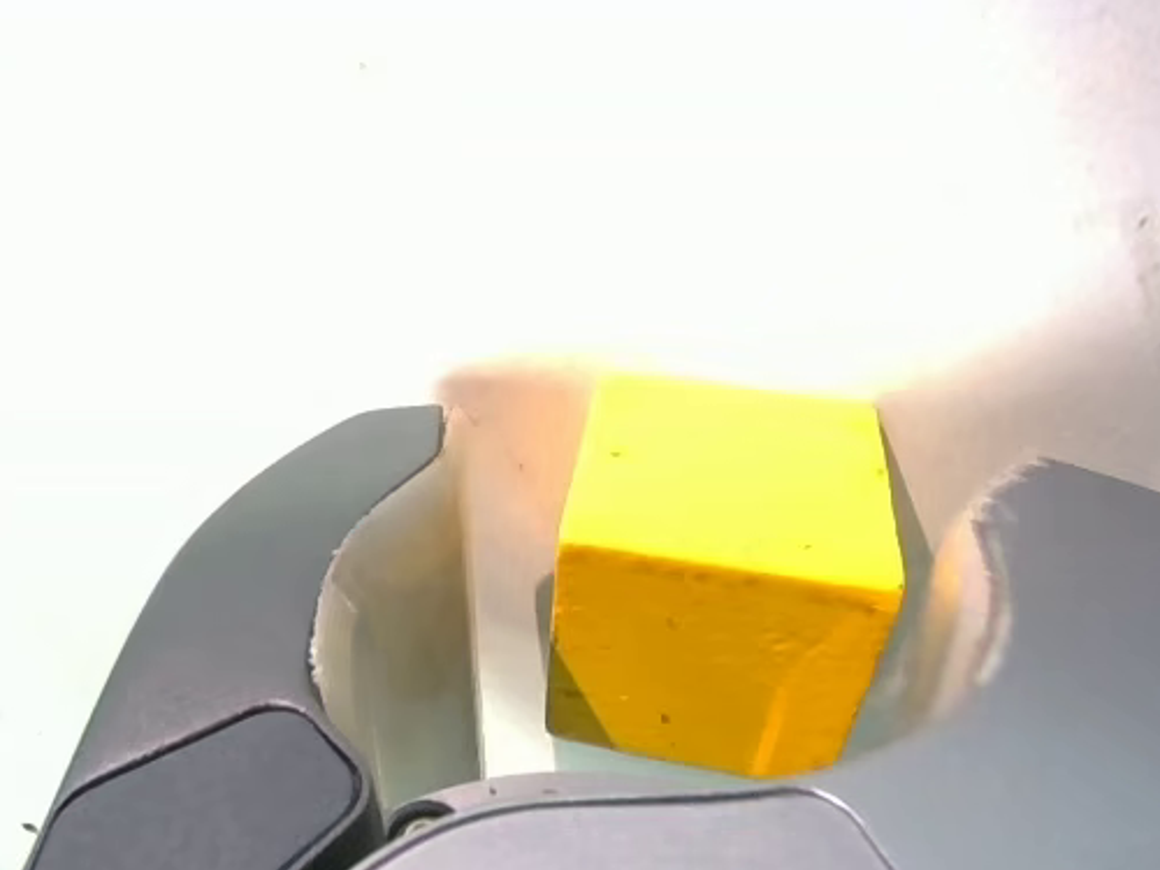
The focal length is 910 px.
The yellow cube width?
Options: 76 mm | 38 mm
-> 38 mm
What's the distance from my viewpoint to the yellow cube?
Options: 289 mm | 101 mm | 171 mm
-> 101 mm
